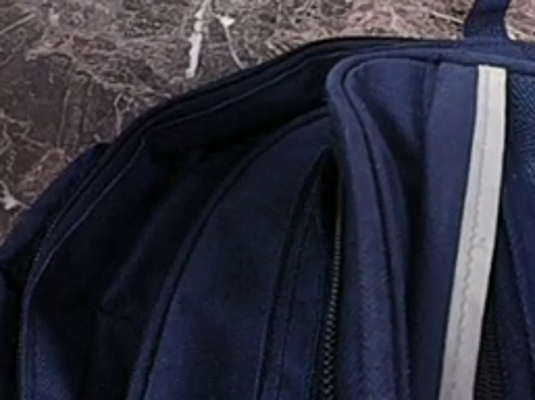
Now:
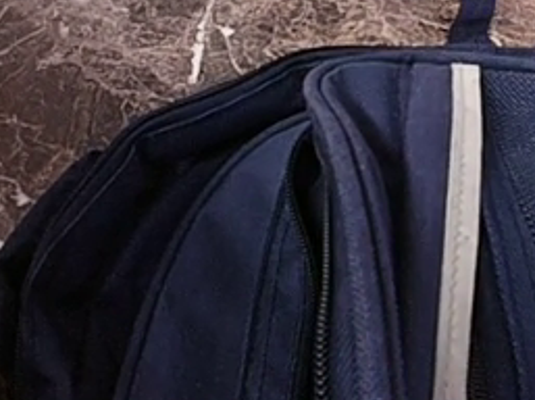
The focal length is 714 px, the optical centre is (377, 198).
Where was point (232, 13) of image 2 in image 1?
[232, 1]
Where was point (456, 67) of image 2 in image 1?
[483, 69]
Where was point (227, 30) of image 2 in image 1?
[227, 19]
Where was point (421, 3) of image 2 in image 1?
out of view
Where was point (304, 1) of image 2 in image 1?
out of view
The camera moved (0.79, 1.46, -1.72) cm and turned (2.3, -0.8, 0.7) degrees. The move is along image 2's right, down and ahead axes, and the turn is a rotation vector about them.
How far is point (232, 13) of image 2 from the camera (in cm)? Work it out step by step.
Same point in image 1: (232, 1)
Lens distortion: too large to triangulate
Estimated depth ≈ 37.9 cm
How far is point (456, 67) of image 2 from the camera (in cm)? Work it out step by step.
Same point in image 1: (483, 69)
Lens distortion: small
With the camera's turn undone = (483, 69) rotated by (-2.3, 0.8, -0.7) degrees = (491, 97)
Disparity in x = 491 − 456 = 35 px
Pixels from centre = 491 − 377 = 114 px
Depth = (focal length × move right − pixels from centre × move ahead) / disparity = (714 × 0.79 − 114 × (-1.72)) / 35 = (564.06 − (-196.08)) / 35 = 760.14 / 35 = 21.7 cm
